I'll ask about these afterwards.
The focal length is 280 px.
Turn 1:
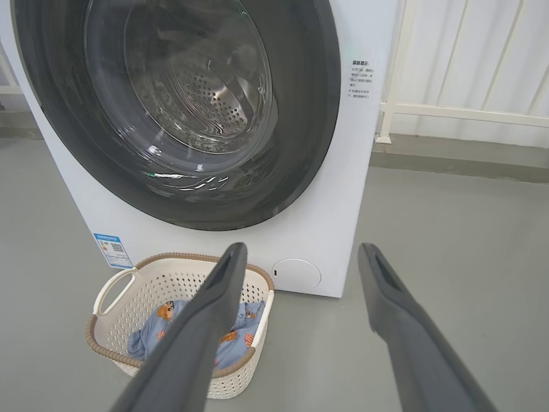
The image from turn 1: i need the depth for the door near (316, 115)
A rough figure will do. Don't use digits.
thirty-five centimetres

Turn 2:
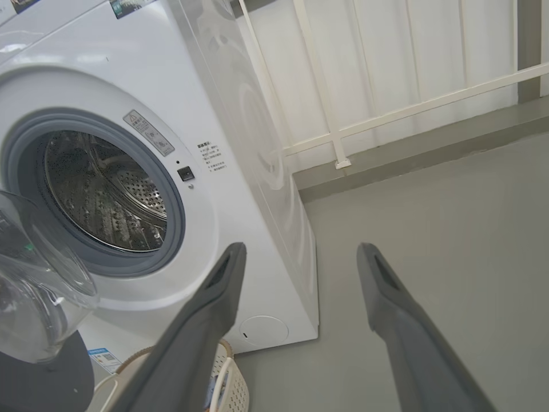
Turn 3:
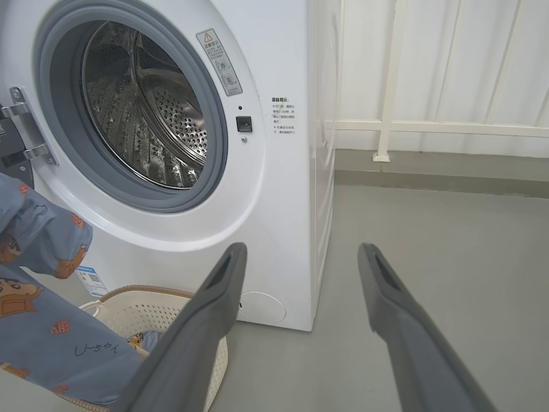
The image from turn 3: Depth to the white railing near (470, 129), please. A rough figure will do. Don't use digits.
one hundred two centimetres

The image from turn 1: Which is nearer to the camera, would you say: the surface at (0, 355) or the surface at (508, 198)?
the surface at (0, 355)

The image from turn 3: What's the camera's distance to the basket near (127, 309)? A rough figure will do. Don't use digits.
sixty centimetres

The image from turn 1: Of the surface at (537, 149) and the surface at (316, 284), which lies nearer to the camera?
the surface at (316, 284)

